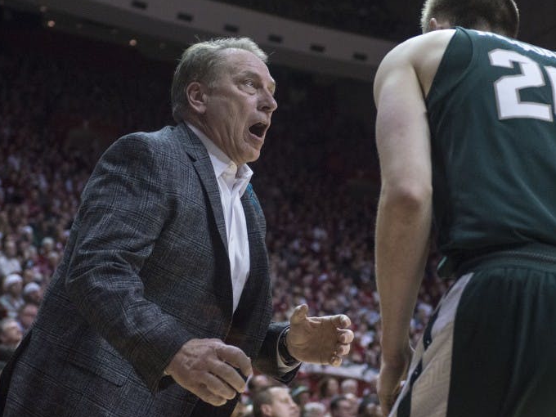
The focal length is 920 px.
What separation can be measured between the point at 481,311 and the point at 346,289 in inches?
564

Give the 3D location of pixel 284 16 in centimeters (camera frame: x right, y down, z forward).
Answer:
(16, -429, 2057)

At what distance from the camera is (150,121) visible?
2059 centimetres

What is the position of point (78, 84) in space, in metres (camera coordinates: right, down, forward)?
(-4.40, -2.73, 20.40)

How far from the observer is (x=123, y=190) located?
1.97 m

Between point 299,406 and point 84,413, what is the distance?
17.6 feet

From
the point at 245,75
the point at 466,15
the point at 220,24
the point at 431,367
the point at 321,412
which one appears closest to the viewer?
the point at 431,367

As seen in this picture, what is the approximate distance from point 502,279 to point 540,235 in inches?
4.0

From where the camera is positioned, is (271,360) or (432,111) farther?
(271,360)

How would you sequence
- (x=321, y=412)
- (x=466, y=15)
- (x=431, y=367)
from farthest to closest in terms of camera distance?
(x=321, y=412) > (x=466, y=15) > (x=431, y=367)

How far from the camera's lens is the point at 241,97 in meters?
2.30

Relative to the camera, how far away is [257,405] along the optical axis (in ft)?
19.3

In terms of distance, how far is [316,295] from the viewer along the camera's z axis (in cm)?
1509

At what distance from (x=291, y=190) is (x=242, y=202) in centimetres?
1795

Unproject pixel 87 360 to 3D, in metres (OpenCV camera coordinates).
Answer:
(-0.40, 0.32, 1.96)

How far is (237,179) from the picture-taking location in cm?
231

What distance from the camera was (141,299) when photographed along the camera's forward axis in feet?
6.02

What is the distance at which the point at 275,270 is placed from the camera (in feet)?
49.5

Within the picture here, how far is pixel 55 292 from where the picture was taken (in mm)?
2048

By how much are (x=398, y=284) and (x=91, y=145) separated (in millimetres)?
18471

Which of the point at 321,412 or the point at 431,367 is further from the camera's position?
the point at 321,412

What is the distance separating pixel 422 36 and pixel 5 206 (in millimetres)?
12686
